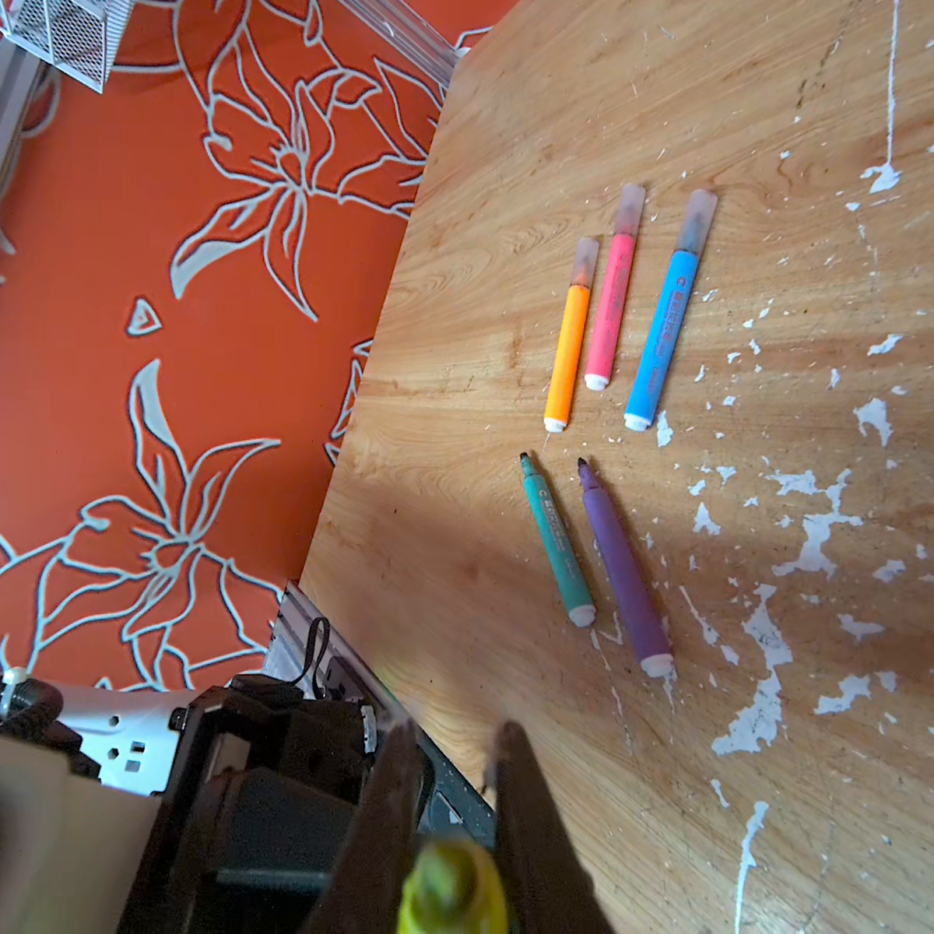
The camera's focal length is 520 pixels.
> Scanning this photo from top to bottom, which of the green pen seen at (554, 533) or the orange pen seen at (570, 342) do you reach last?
The green pen.
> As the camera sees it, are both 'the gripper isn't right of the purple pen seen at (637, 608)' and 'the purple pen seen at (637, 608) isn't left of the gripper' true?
Yes.
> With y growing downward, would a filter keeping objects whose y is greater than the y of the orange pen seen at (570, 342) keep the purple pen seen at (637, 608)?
Yes.
